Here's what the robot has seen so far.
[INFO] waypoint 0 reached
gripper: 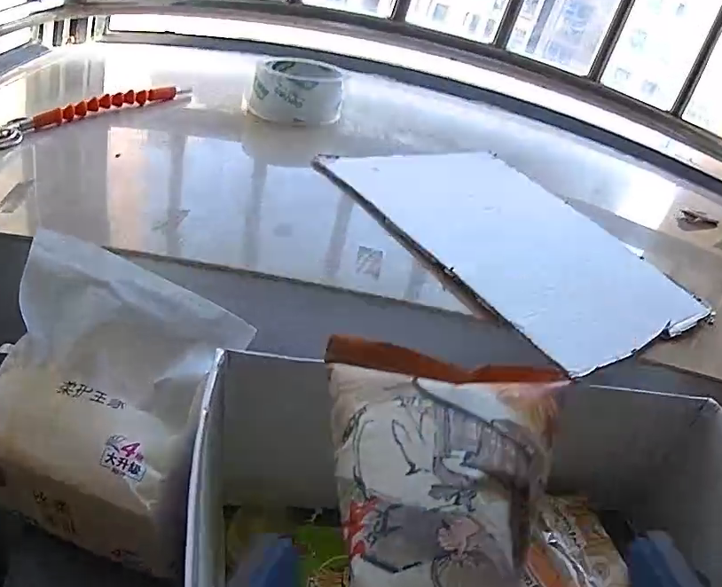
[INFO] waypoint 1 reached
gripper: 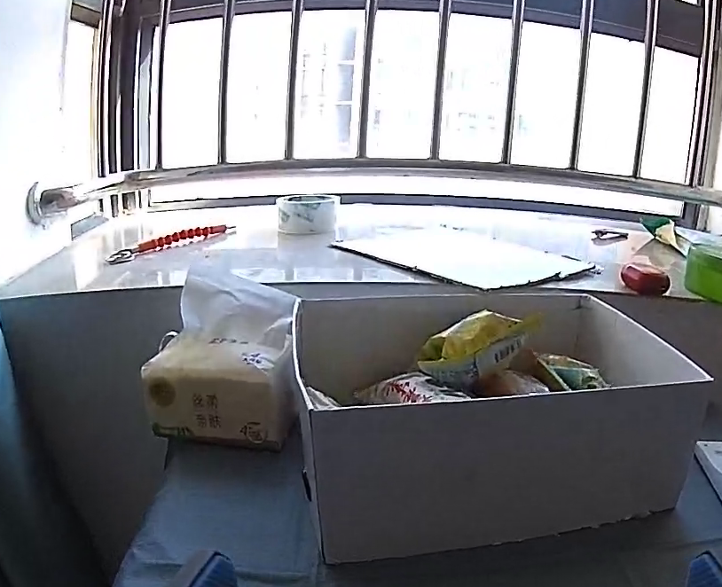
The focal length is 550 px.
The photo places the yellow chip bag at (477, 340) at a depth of 425 mm.
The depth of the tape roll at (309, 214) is 804 mm.
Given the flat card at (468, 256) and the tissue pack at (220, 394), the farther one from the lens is the flat card.
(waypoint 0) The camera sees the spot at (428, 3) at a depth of 606 mm.
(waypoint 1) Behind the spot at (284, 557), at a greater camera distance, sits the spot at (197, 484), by 82 mm.
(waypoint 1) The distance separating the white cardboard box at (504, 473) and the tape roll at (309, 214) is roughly 558 mm.
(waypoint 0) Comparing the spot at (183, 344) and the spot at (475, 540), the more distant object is the spot at (183, 344).
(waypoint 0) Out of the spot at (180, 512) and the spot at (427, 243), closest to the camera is the spot at (180, 512).
